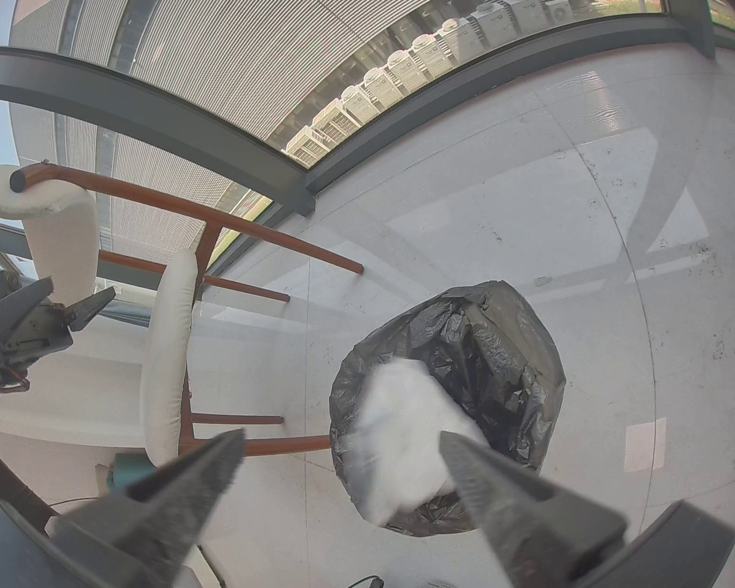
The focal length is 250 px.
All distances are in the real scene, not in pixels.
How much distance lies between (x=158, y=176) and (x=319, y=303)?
82.1 centimetres

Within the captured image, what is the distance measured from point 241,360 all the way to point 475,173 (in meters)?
1.116

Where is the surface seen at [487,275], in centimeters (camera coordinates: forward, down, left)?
(43.9, -3.7, -22.5)

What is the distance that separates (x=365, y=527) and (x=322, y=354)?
0.469 metres

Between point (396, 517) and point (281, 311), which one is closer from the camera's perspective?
point (396, 517)

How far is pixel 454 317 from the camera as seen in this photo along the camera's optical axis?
0.700 feet

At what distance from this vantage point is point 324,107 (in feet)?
1.990

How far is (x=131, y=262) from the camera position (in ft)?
1.562

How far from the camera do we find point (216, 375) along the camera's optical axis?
3.876 feet

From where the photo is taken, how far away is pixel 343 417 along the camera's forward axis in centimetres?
26.3

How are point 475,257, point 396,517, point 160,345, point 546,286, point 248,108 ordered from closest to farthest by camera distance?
point 396,517 < point 160,345 < point 546,286 < point 475,257 < point 248,108

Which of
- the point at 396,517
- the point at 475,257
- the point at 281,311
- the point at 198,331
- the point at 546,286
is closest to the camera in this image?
the point at 396,517

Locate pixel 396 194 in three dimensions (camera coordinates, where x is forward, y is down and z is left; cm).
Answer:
(62.8, -26.1, -7.9)

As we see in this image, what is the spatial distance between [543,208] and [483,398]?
1.264ft

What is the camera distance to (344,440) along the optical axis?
250 millimetres

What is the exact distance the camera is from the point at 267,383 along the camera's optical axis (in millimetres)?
820

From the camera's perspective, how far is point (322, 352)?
0.678 m

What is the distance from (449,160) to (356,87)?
0.322m

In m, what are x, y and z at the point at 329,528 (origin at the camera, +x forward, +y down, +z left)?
(0.483, 0.627, 0.087)

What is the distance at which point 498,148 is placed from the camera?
1.522 feet

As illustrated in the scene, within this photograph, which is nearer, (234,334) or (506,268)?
(506,268)

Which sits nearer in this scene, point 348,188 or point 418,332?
point 418,332

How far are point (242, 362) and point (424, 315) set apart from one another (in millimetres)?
1021
